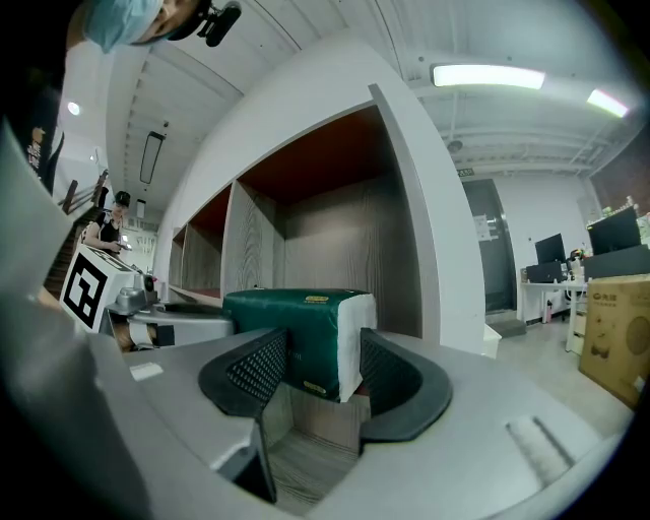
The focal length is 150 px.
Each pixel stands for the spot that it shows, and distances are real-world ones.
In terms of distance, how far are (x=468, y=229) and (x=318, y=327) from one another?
0.238m

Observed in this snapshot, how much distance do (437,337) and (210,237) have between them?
0.591 m

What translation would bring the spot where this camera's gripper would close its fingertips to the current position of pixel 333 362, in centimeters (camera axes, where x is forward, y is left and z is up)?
(-2.3, -1.1, -1.3)

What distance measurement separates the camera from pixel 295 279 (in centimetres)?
30.4

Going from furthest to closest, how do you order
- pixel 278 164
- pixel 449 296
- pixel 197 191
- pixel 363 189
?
pixel 197 191 → pixel 363 189 → pixel 278 164 → pixel 449 296

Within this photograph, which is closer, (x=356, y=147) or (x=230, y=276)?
(x=356, y=147)

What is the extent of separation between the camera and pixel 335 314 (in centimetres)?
8.7

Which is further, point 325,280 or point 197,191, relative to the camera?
point 197,191

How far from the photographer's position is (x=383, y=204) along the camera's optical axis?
9.34 inches

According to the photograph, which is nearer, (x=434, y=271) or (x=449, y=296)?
(x=434, y=271)

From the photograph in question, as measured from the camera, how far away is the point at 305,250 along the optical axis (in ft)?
0.991

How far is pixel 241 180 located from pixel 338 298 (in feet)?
0.877

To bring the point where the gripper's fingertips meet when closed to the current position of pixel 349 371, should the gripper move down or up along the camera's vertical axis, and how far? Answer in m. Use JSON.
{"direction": "down", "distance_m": 0.026}

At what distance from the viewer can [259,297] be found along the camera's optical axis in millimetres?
118

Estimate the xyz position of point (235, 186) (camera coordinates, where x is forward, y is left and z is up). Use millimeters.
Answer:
(230, 160, 120)

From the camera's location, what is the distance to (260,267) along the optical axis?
0.267 meters

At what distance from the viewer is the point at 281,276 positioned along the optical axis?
0.312 meters

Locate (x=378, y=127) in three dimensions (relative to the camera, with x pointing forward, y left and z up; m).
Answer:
(0.148, -0.062, 0.154)

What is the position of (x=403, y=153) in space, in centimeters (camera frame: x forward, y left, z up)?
(10.2, -6.1, 8.1)

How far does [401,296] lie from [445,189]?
0.586 ft

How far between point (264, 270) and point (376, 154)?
271 millimetres

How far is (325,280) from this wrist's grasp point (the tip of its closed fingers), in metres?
0.164

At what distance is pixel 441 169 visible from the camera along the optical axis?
19.6 cm

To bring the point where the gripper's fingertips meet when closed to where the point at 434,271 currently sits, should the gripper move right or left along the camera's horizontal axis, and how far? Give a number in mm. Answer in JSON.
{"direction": "right", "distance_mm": 75}

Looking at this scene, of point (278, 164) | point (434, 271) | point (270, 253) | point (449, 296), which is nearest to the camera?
point (434, 271)

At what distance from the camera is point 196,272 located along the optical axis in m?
0.386

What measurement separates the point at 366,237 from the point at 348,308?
170 millimetres
